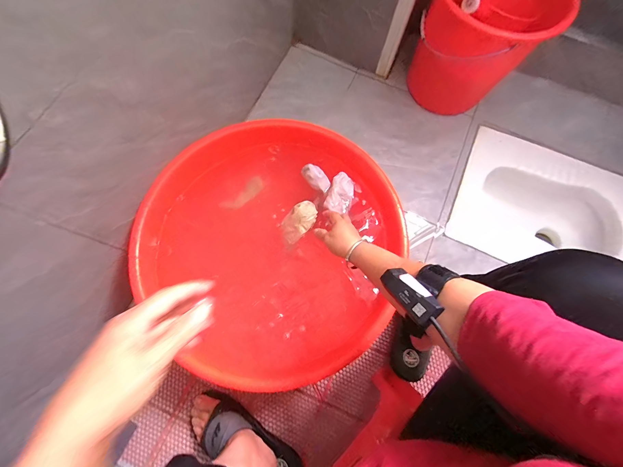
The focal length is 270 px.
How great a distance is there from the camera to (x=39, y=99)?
1.069 feet

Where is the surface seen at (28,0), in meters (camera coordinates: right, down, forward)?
(-0.303, -0.249, 0.289)

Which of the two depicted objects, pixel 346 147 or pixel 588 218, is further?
pixel 588 218

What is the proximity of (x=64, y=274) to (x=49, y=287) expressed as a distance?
0.029 meters

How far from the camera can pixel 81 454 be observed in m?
0.168

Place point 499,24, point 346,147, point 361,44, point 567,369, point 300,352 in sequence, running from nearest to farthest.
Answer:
point 567,369 < point 300,352 < point 346,147 < point 499,24 < point 361,44

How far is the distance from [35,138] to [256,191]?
0.406 meters

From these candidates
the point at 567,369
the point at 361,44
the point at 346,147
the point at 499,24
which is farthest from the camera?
the point at 361,44

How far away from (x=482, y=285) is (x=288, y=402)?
19.89 inches

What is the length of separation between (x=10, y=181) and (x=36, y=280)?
0.198 m

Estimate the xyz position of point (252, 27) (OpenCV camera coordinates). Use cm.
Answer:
(-15.0, -52.2, 68.5)

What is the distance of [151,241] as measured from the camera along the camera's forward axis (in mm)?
553

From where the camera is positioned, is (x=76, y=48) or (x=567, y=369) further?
(x=76, y=48)

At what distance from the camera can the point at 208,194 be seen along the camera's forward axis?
0.640m

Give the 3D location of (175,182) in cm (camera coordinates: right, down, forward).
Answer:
(-29.9, -11.2, 59.2)

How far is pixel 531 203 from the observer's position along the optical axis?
87.7 centimetres

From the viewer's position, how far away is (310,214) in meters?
0.594

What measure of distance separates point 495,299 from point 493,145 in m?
0.751

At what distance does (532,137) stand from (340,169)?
763 millimetres

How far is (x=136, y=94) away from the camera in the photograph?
0.453 metres

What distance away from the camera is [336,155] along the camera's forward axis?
63.1 centimetres

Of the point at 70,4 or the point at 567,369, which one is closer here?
the point at 567,369

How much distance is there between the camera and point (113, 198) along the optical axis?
491 millimetres
